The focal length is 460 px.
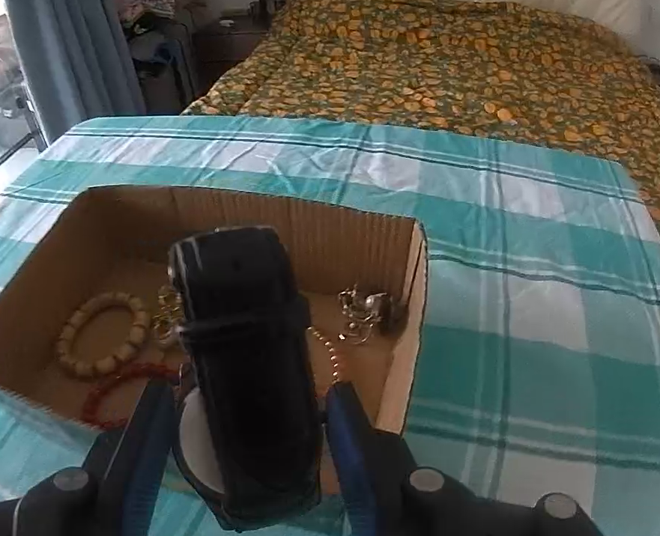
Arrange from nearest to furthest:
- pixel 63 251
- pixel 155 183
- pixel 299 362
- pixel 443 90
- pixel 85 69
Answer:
pixel 299 362 → pixel 63 251 → pixel 155 183 → pixel 443 90 → pixel 85 69

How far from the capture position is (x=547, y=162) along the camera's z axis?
54.1cm

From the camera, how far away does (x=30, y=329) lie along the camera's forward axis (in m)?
0.308

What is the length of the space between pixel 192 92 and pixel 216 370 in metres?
2.431

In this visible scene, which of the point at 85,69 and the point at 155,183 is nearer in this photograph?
the point at 155,183

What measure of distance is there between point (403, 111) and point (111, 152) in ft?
2.918

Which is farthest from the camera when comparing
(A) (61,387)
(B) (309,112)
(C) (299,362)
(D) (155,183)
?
(B) (309,112)

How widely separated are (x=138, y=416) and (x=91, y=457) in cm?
1.7

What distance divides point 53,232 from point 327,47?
156.3cm

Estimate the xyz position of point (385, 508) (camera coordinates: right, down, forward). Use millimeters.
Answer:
(11, 42, 73)

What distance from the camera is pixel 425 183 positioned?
504mm

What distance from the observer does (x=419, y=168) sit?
1.726ft

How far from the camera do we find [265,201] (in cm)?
33.4

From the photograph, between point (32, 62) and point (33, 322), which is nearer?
point (33, 322)

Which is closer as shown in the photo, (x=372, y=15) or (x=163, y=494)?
(x=163, y=494)

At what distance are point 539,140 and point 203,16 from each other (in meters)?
1.851

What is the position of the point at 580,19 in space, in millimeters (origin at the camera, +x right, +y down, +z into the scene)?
(1164, -1072, 1607)

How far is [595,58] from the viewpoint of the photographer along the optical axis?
5.061 feet

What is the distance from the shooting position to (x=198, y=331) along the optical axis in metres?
0.093

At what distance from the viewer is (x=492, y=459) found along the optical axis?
0.280 metres

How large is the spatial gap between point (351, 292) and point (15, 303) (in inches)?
10.46

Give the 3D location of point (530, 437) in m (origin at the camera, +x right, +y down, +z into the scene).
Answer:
(0.146, 0.117, 0.289)

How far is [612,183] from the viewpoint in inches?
20.19
